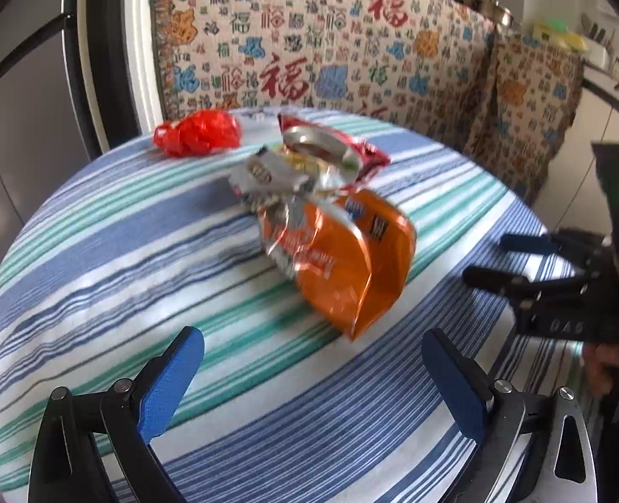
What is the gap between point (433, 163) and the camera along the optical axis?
1.001 feet

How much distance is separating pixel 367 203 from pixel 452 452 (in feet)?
0.489

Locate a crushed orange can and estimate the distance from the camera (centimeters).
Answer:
(344,267), 12.4 centimeters

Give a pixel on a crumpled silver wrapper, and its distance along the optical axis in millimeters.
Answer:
(271,178), 162 millimeters

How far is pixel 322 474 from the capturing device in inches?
3.44

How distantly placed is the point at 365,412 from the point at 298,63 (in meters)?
0.665

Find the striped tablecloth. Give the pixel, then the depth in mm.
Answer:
[100,246], 172 mm

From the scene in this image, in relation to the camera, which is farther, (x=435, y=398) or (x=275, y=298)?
(x=275, y=298)

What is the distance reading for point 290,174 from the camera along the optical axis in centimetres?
15.9

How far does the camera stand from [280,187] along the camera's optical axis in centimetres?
16.6

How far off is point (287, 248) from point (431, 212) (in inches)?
6.03

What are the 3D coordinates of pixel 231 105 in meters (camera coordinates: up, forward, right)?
(0.355, 0.553, -0.189)

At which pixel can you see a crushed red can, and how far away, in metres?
[335,148], 0.172 metres

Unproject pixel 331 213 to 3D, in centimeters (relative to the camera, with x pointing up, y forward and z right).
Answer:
(1.9, 12.8, 1.1)

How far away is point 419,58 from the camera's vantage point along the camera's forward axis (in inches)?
21.41

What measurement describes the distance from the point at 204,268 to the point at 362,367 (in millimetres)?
115

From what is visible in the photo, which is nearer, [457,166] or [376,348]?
[376,348]

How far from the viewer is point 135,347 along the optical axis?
122mm

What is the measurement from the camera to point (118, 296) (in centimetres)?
14.3

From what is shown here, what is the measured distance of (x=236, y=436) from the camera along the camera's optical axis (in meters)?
0.098

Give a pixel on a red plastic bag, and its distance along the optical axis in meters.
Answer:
(199, 133), 0.243 meters

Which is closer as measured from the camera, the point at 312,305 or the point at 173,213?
the point at 312,305
